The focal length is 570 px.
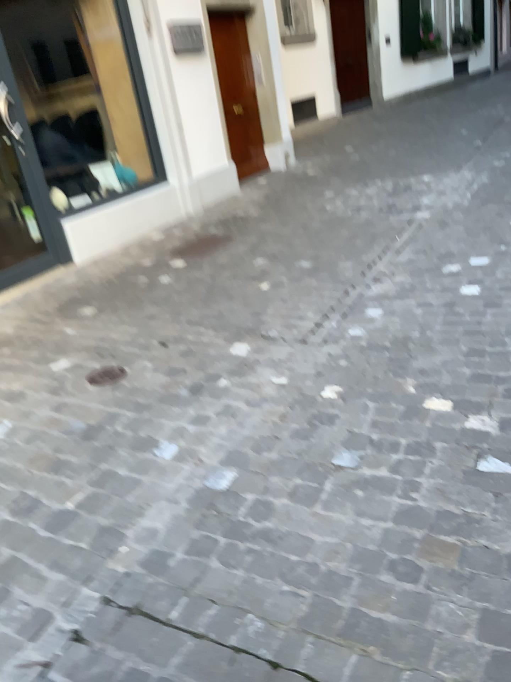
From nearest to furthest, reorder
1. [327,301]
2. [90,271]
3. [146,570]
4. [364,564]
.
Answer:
[364,564], [146,570], [327,301], [90,271]

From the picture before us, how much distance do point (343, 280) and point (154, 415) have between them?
157 cm

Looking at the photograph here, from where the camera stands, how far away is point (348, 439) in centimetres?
203

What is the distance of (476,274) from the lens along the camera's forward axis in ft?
10.3

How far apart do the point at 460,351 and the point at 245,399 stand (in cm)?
94

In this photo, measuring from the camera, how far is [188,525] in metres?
1.78

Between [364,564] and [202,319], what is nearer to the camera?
[364,564]

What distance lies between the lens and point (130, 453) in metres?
2.17

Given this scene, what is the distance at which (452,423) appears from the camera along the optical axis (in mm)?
1988

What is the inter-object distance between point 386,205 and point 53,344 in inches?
115

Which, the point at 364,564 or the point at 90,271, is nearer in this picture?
the point at 364,564

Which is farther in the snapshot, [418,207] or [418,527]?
[418,207]

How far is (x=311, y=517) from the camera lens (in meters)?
1.72

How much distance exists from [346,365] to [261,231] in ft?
7.53

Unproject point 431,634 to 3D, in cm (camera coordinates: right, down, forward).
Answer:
(41, 69, 131)

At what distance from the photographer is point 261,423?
87.7 inches

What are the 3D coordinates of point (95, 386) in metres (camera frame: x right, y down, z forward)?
(-0.74, 0.25, 2.68)

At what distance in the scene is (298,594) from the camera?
4.84 feet

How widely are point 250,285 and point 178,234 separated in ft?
5.00

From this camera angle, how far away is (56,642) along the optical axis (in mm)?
1491

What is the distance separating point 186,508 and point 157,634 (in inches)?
17.5

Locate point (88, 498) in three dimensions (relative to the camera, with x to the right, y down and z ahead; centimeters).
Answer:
(-57, 57, 197)

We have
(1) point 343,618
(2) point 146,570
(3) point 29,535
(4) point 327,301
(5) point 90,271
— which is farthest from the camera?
(5) point 90,271
